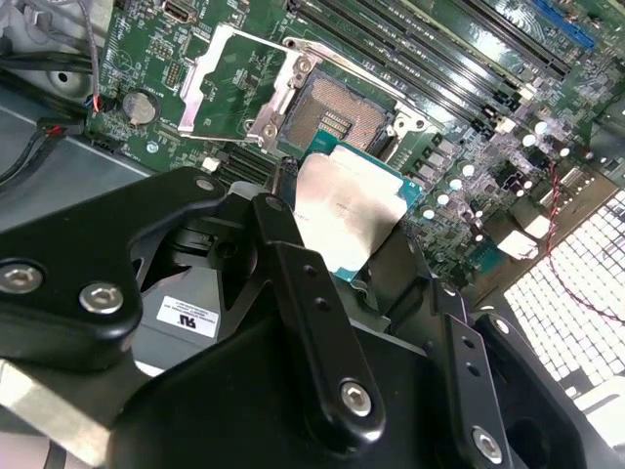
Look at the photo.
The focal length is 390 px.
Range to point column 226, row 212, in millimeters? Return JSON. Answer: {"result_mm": 109}
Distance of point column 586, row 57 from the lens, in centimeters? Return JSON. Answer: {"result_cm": 22.4}
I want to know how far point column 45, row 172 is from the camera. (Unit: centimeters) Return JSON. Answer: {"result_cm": 22.2}
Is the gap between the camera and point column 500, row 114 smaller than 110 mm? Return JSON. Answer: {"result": false}
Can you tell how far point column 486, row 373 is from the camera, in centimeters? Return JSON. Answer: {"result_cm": 8.8}
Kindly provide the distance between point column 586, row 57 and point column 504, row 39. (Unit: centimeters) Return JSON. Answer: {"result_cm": 5.2}
